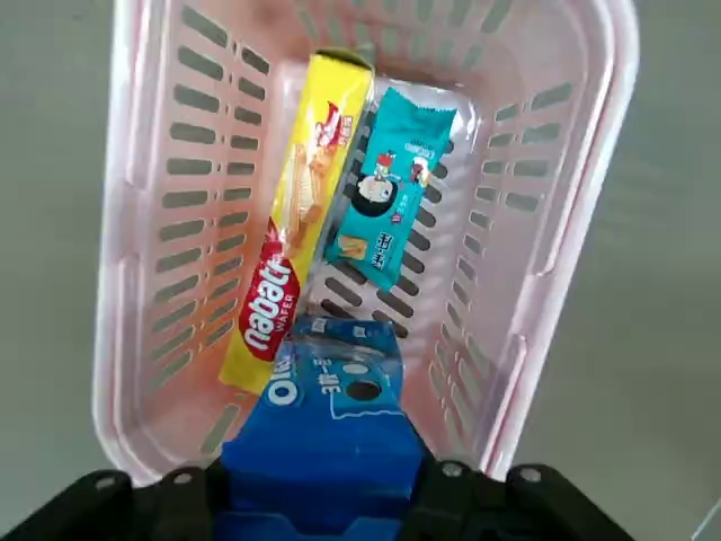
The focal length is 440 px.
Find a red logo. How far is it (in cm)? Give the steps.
Pixel: (272, 299)
Opposite edges: (251, 285), (297, 299)
Span in pixels = √((297 − 251)² + (299 − 285)²) = 48 px
Physical span ≈ 2.8 cm
Distance from the camera = focal length × physical span / span in pixels = 440 × 2.8 / 48 = 25.7 cm
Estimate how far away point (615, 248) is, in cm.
32.2
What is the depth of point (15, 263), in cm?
35.9
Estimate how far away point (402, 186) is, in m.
0.29
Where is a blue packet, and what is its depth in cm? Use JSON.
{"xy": [327, 455], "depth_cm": 11.6}
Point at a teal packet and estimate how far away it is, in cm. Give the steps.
Pixel: (409, 135)
Opposite edges: (360, 270), (419, 107)
Span in pixels = √((419 − 360)² + (270 − 107)²) = 173 px
Physical span ≈ 11.6 cm
Distance from the camera = focal length × physical span / span in pixels = 440 × 11.6 / 173 = 29.5 cm
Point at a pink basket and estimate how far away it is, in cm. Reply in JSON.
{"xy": [206, 72], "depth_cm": 21.7}
